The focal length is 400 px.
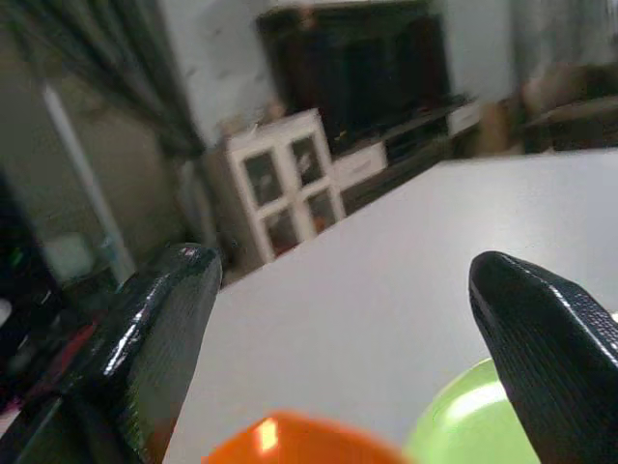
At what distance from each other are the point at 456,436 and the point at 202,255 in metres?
0.26

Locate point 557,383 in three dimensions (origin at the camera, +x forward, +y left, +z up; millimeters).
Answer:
(68, -42, -26)

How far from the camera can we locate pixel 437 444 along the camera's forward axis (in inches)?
10.70

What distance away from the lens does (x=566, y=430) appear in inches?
2.61

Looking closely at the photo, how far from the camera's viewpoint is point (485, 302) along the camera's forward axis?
0.09 m

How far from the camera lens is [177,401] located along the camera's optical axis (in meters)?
0.08

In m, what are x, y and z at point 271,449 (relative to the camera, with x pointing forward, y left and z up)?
(0.268, 0.028, -0.147)

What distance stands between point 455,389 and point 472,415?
0.84 inches

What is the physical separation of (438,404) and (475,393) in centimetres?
2.9

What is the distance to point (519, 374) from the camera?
7.9 cm

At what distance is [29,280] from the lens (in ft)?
2.74

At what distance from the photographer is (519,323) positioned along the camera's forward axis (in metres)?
0.08

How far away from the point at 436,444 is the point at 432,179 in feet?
2.50

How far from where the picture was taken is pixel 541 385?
0.237 ft

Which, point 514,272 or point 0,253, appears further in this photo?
point 0,253

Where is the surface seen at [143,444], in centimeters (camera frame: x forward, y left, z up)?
(6.5, 2.8, -3.5)

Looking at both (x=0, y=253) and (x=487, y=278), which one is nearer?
(x=487, y=278)

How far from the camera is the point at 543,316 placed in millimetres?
71

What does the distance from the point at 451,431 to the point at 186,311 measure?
266mm

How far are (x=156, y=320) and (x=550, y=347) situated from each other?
6.8cm
